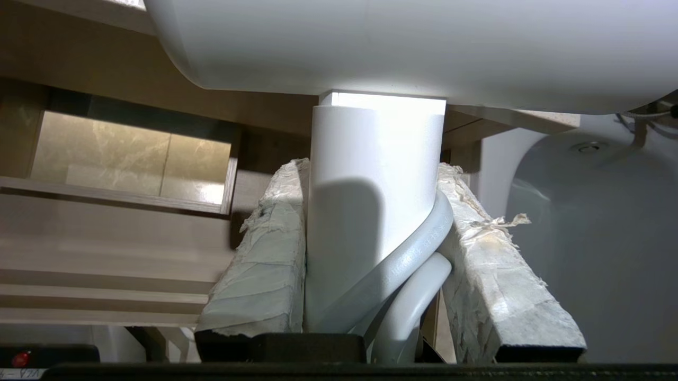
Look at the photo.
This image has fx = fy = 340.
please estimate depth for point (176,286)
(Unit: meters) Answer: Roughly 0.766 meters from the viewpoint.
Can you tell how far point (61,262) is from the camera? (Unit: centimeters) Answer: About 69.2 centimeters from the camera.
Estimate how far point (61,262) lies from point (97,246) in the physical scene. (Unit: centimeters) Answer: 6.9 centimeters or so.
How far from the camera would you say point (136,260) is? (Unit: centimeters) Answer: 74.1 centimeters from the camera.
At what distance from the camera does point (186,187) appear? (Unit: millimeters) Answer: Its depth is about 808 millimeters.
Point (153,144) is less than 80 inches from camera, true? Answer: Yes.
